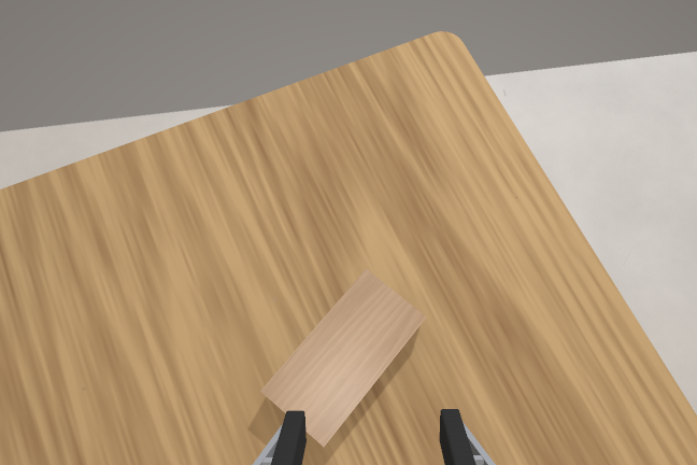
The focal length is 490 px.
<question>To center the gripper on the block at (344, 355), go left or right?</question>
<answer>Looks like left.</answer>
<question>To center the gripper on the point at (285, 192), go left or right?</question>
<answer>Looks like left.</answer>
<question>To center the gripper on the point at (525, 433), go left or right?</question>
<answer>Looks like right.</answer>
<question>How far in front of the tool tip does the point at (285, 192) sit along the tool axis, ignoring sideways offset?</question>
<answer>That'd be 0.184 m.</answer>
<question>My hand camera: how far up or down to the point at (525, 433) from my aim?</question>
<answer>Should be 0.077 m down.</answer>
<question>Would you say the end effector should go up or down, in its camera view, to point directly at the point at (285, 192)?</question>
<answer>Head up to aim at the point at (285, 192).</answer>
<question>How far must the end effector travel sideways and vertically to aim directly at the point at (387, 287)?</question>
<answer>Go 0.009 m right and 0.008 m up.</answer>
